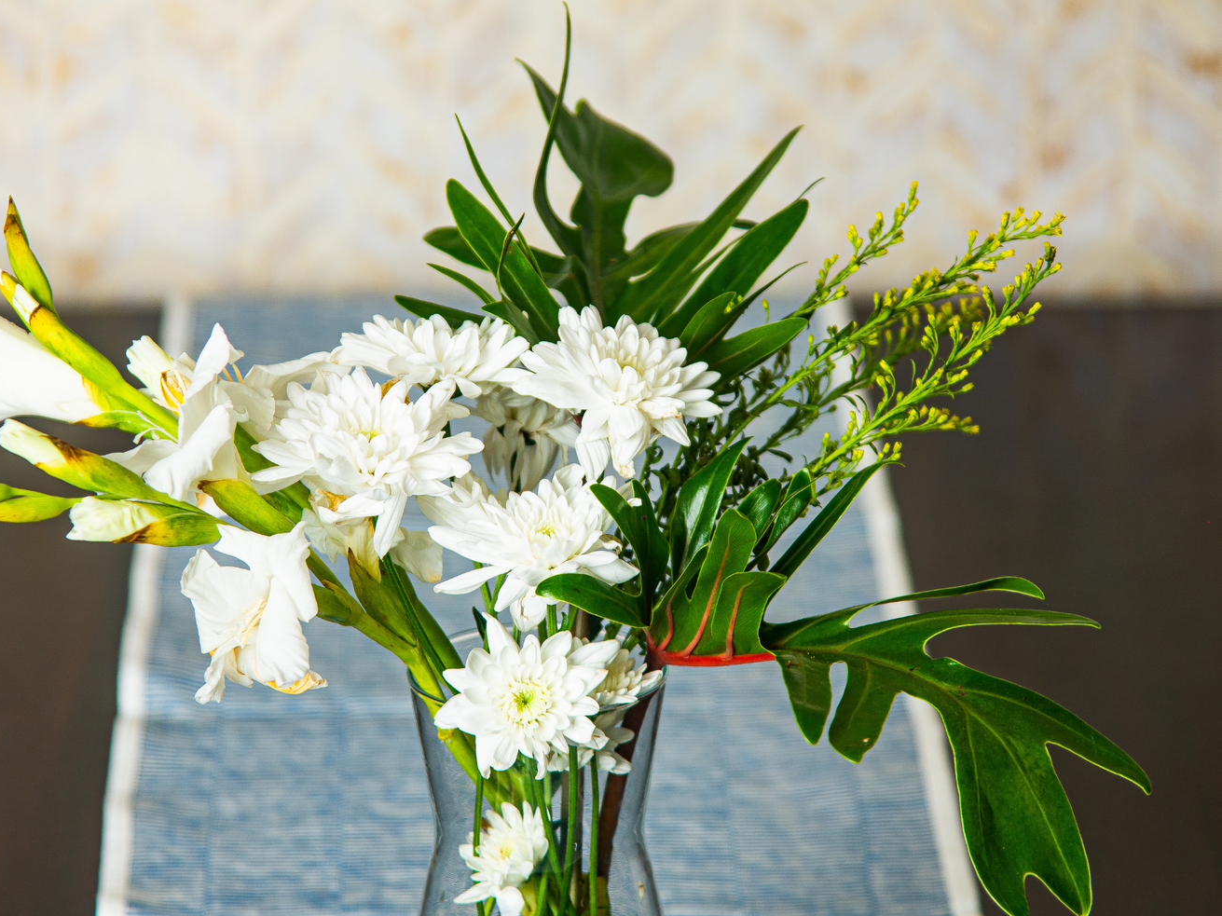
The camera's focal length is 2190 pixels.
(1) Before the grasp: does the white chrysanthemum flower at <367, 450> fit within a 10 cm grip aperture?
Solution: Yes
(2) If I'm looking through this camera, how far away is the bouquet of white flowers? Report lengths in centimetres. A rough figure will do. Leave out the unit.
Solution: 74
